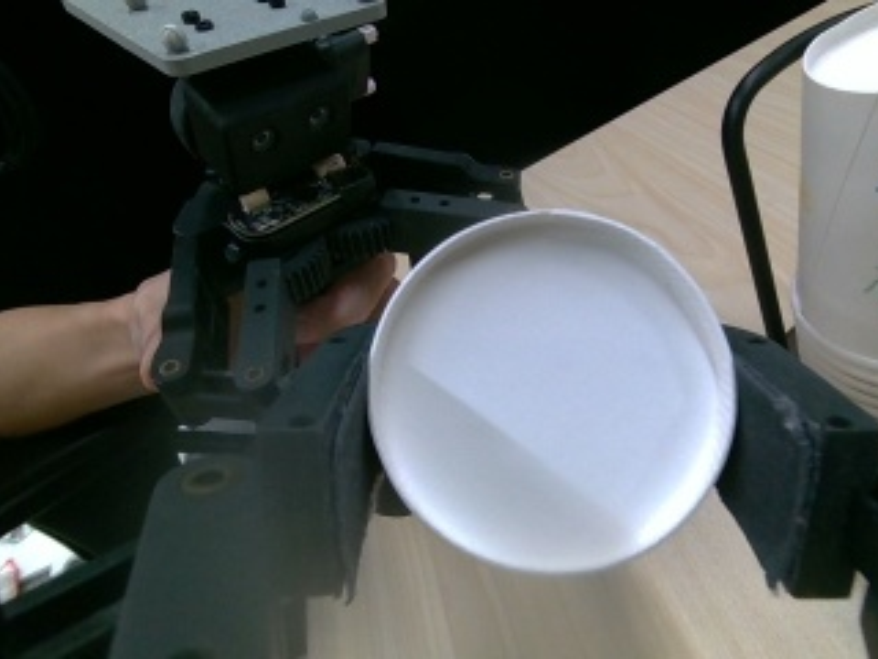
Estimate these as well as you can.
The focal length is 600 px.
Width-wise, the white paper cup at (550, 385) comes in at 4.9 cm.
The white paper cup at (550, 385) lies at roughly 8.1 cm from the camera.
